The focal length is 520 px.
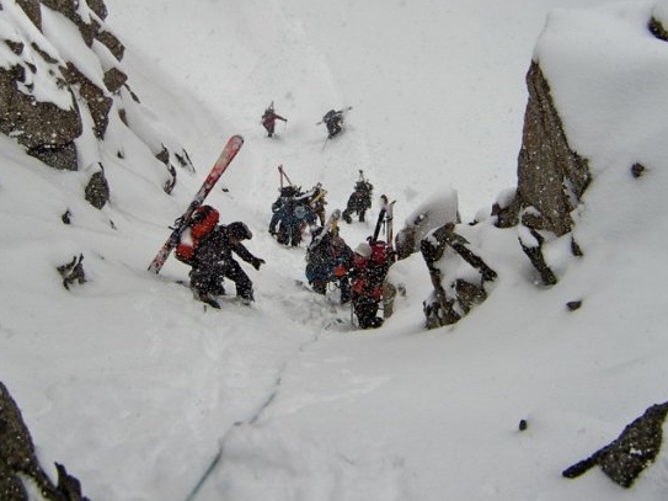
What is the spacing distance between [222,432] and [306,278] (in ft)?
24.8

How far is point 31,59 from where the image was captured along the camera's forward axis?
28.0 ft

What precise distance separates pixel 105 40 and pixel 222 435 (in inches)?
540

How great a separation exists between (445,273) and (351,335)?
1.70m

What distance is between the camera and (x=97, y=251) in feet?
22.6

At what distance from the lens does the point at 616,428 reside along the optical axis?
292cm

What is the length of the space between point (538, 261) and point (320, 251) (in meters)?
5.27

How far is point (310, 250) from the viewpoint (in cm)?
1016

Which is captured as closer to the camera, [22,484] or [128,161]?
[22,484]

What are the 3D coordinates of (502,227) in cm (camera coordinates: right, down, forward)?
(231, -32, 721)

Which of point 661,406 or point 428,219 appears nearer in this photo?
point 661,406

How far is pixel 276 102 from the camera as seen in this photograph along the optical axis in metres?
26.7

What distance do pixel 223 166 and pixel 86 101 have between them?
4955mm

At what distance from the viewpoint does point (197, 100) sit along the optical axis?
21845mm

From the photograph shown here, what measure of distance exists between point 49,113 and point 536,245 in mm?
7761

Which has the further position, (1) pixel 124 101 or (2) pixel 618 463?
(1) pixel 124 101

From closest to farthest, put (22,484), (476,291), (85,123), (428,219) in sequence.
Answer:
1. (22,484)
2. (476,291)
3. (85,123)
4. (428,219)

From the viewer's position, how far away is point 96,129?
1069cm

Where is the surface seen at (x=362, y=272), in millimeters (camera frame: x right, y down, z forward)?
(463, 362, 8580)

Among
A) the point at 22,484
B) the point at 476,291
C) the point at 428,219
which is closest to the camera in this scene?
the point at 22,484

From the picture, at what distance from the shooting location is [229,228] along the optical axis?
7.65 m

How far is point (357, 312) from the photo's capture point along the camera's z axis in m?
8.56

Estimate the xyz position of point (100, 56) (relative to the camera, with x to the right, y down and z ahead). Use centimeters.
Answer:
(-574, -478, 1255)
